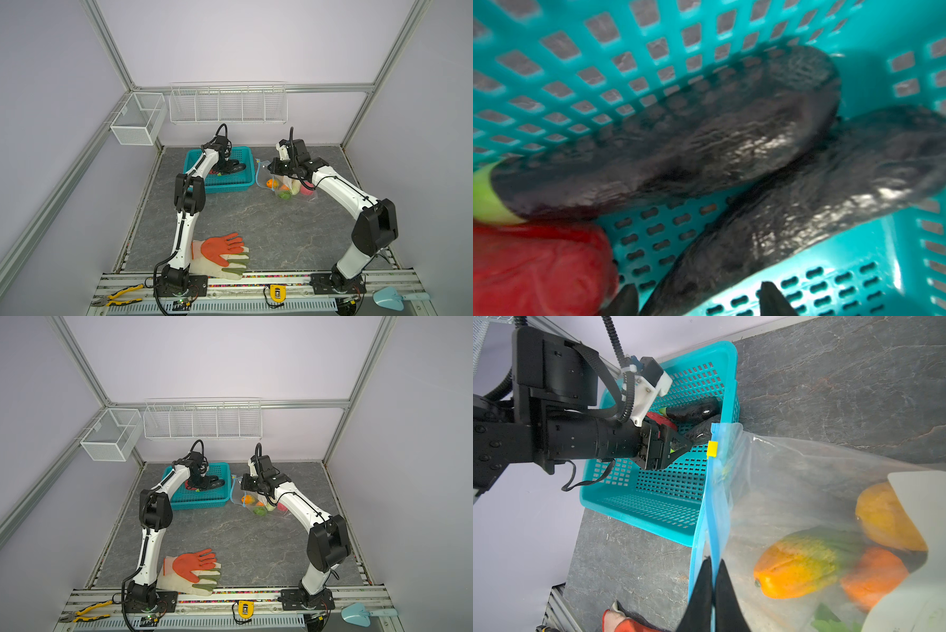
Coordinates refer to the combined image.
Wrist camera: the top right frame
What side-to-side motion aligns the claw with the teal basket at (932, 284)? Answer: right 4.9 inches
What forward distance along the gripper's axis separates the fingertips from the teal basket at (932, 284)? Answer: 0.5 inches
